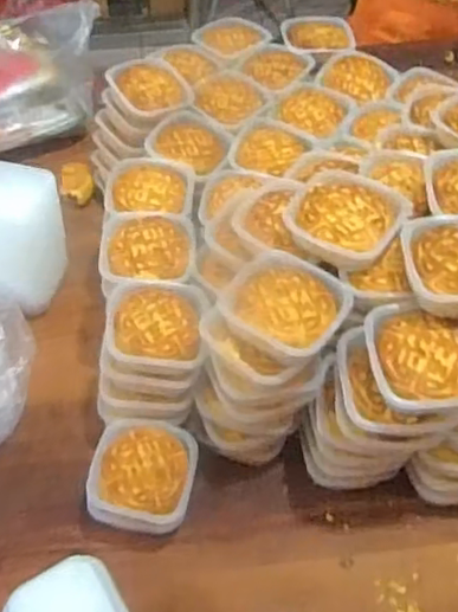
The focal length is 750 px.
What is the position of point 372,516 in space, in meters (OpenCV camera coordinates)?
(0.117, 0.172, 0.649)

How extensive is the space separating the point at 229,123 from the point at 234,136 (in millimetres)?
22

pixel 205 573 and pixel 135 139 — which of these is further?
pixel 135 139

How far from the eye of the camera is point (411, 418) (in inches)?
20.56

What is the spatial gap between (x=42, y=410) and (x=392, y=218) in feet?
1.210

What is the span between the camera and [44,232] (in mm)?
725

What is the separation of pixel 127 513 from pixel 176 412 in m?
0.086

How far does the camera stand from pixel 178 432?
63.1 cm

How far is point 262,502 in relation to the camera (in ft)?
2.154

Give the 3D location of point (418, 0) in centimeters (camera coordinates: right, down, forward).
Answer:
(31.3, -50.6, 122.2)

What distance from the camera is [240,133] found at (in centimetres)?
74.8

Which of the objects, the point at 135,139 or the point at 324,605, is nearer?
the point at 324,605

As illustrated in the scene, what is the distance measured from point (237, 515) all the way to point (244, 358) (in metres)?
0.170

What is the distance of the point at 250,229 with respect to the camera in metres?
0.592

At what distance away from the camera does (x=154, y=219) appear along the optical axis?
2.169ft

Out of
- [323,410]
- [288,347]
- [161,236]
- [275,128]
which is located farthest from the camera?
[275,128]

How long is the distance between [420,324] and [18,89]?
0.616m

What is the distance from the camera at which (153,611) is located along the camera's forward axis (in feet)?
1.943

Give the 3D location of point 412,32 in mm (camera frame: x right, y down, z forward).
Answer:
(311, -466, 1259)

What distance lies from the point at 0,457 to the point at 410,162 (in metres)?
0.437

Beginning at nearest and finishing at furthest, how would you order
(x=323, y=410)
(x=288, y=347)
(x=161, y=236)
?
(x=288, y=347) < (x=323, y=410) < (x=161, y=236)

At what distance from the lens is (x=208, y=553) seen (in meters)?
0.628

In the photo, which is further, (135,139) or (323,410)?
(135,139)
